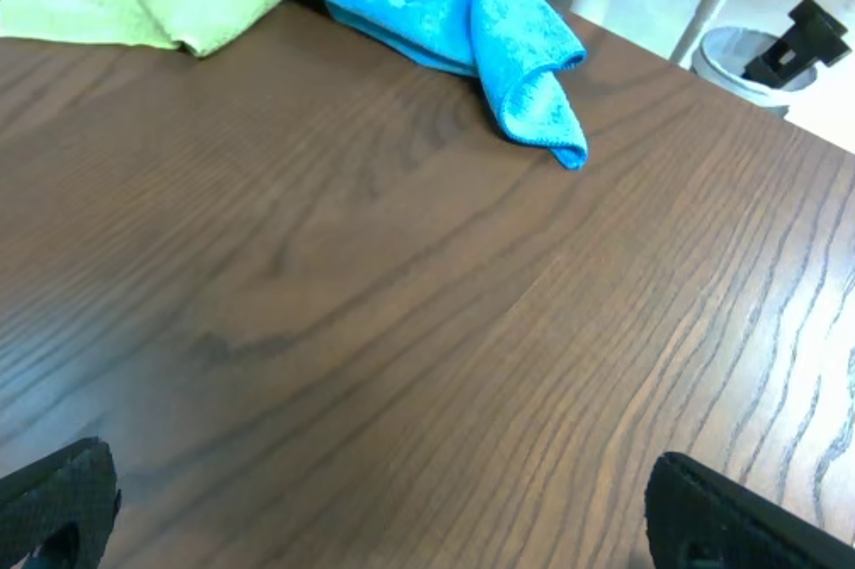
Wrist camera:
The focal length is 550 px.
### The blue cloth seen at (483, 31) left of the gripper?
no

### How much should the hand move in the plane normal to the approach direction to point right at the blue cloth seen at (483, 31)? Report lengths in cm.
right by 6.3 cm / up by 7.6 cm

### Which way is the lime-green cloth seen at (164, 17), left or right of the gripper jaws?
left

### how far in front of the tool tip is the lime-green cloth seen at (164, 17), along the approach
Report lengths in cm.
roughly 32.6 cm

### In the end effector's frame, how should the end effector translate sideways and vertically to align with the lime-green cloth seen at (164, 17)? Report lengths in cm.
left by 14.3 cm / up by 8.4 cm

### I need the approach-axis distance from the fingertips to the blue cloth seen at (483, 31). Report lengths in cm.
roughly 31.1 cm

